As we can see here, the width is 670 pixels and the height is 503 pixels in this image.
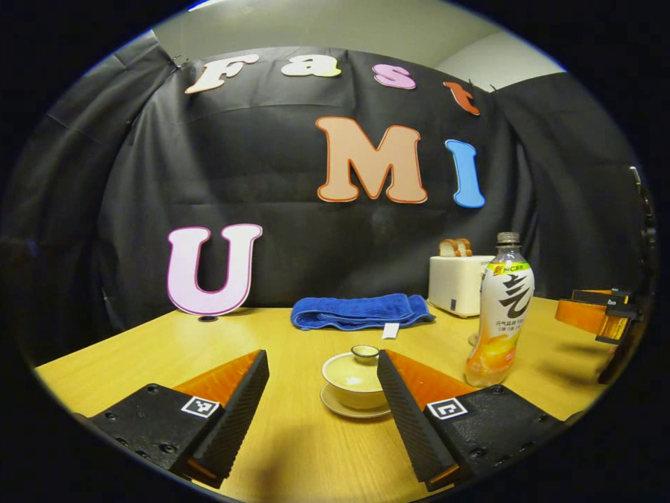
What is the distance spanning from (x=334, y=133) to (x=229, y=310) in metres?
0.664

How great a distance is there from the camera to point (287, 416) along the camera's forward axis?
0.164 meters

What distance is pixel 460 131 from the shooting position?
762 millimetres

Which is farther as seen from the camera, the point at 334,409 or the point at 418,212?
the point at 418,212

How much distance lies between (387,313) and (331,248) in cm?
27.6

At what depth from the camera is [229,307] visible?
0.543 m

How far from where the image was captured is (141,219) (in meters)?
0.570

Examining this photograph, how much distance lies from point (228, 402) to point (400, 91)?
1.088 m

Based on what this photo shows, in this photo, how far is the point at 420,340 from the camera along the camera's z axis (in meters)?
0.375

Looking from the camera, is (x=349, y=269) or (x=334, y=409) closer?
(x=334, y=409)

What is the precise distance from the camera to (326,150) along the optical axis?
615mm

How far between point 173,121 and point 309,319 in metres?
1.008

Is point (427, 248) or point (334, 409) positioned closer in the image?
point (334, 409)

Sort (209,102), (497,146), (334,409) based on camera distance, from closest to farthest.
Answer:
(334,409), (209,102), (497,146)

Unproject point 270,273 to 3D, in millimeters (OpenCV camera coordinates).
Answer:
(-200, 77, 668)

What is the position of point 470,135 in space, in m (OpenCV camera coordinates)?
(0.641, -0.620, 0.775)

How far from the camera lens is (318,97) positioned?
24.52 inches

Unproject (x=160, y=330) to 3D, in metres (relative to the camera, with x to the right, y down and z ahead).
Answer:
(-0.377, 0.195, 0.346)

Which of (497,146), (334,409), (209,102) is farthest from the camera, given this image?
(497,146)

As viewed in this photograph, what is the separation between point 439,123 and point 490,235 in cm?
58.0

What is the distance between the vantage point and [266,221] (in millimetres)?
656

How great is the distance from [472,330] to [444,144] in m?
0.769

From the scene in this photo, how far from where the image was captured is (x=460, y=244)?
54.2 centimetres
